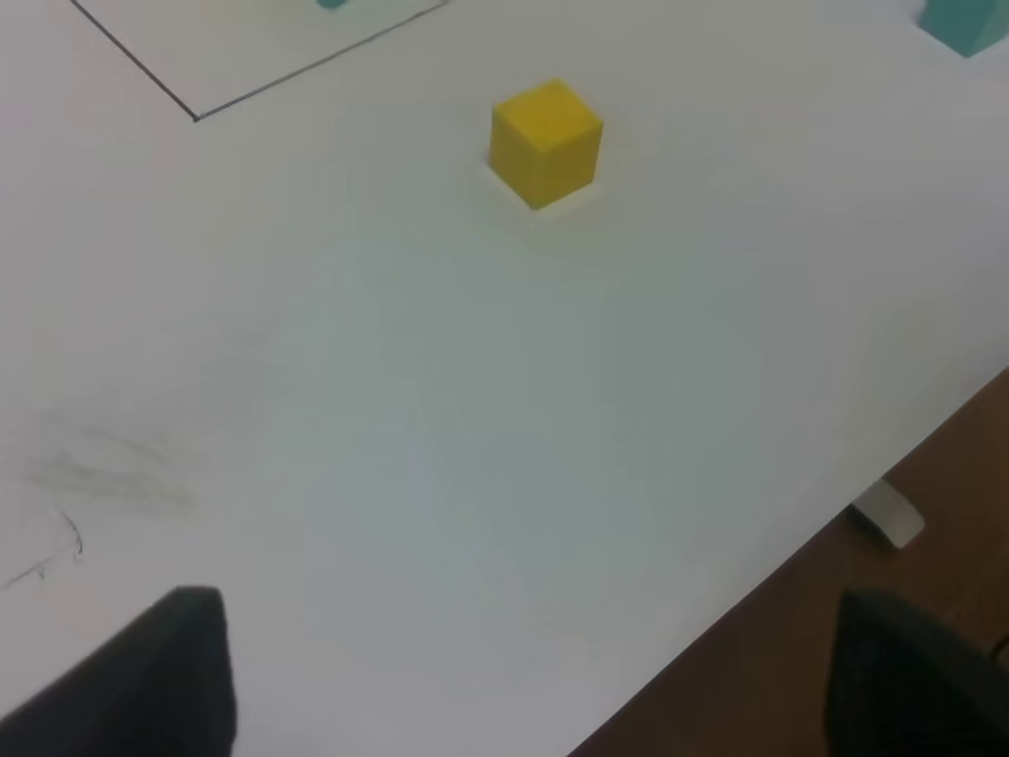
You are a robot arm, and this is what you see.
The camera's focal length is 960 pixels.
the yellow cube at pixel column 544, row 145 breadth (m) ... 0.06
